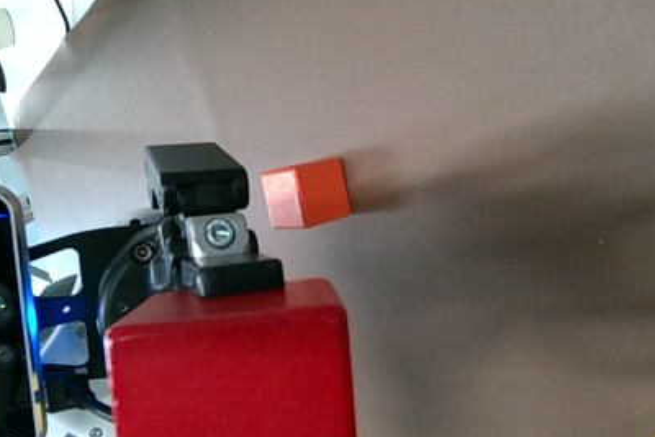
Prompt: How broad is the orange cube?
(a) 6.8 cm
(b) 12.8 cm
Response: a

Prompt: Tell me which of the block and the orange cube sits nearer to the lens.
(a) the orange cube
(b) the block
Response: b

